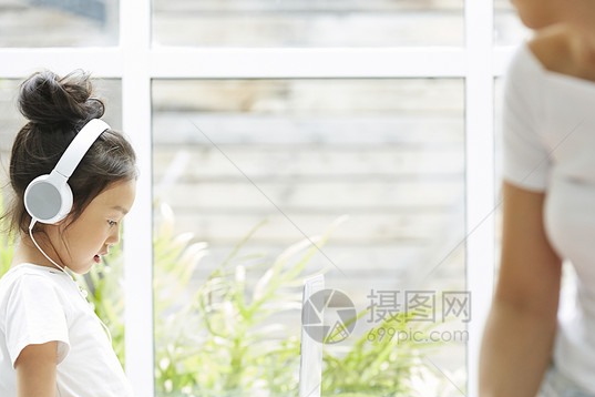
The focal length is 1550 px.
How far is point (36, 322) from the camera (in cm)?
230.5
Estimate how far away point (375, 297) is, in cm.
156.0
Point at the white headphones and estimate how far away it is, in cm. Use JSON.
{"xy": [55, 182], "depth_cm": 240.6}
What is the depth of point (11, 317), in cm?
233.5
